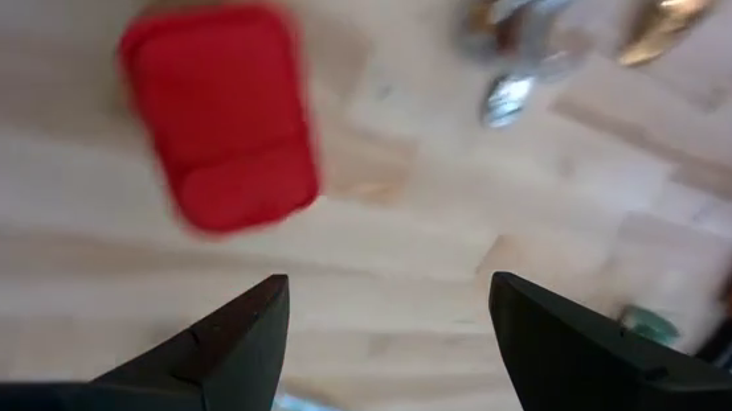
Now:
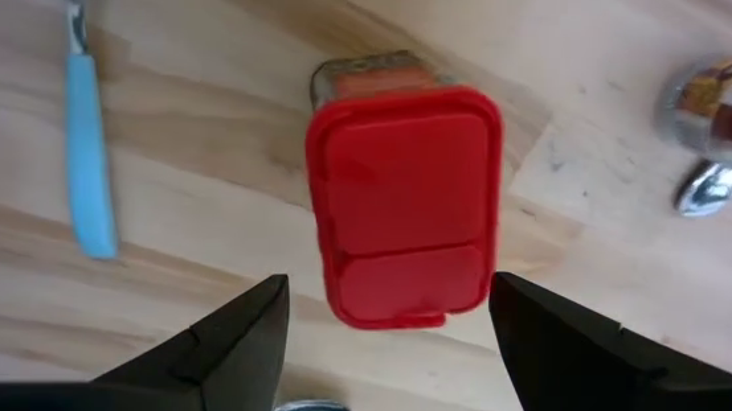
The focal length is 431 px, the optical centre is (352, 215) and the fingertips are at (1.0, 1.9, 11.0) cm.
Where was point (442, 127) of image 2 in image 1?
[245, 32]
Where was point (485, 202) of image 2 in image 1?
[293, 98]
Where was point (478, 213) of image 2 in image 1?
[289, 108]
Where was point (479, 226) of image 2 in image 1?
[293, 119]
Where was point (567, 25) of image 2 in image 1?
out of view
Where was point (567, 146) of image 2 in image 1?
[389, 72]
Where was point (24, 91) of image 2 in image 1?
out of view
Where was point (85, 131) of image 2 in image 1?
out of view
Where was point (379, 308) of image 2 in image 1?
[226, 217]
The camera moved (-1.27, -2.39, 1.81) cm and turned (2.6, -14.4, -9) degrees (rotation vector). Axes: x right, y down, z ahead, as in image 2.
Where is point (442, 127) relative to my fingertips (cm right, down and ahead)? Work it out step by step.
In image 1: (245, 32)
Lens distortion: small
Without the rotation = (245, 32) rotated by (-2.6, 14.4, 9) degrees = (383, 53)
Disparity in y = 53 - 127 = -74 px
Pixels from centre = 53 - 215 = -162 px
Depth = (focal length · move down - pixels from centre · move ahead) / disparity = (431 · (-2.39) - (-162) · 1.81) / (-74) = (-1030.09 - (-293.22)) / (-74) = -736.87 / (-74) = 10.0 cm
Right of the camera = (x - centre x) · depth / focal length = (442 - 352) · 10.0 / 431 = 2.1 cm
Down from the camera = (y - centre y) · depth / focal length = (127 - 215) · 10.0 / 431 = -2.0 cm
Offset = (right, down, depth) - fingertips = (2.1, -2.0, 10.0) - (1.0, 1.9, 11.0) = (1.1, -3.9, -1.0) cm
Between the fingers? no
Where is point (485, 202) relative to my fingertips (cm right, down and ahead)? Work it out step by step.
In image 1: (293, 98)
Lens distortion: small
Without the rotation = (293, 98) rotated by (-2.6, 14.4, 9) degrees = (419, 119)
Disparity in y = 119 - 202 = -83 px
Pixels from centre = 119 - 215 = -96 px
Depth = (focal length · move down - pixels from centre · move ahead) / disparity = (431 · (-2.39) - (-96) · 1.81) / (-83) = (-1030.09 - (-173.76)) / (-83) = -856.33 / (-83) = 10.3 cm
Right of the camera = (x - centre x) · depth / focal length = (485 - 352) · 10.3 / 431 = 3.2 cm
Down from the camera = (y - centre y) · depth / focal length = (202 - 215) · 10.3 / 431 = -0.3 cm
Offset = (right, down, depth) - fingertips = (3.2, -0.3, 10.3) - (1.0, 1.9, 11.0) = (2.2, -2.2, -0.7) cm
Between the fingers? no
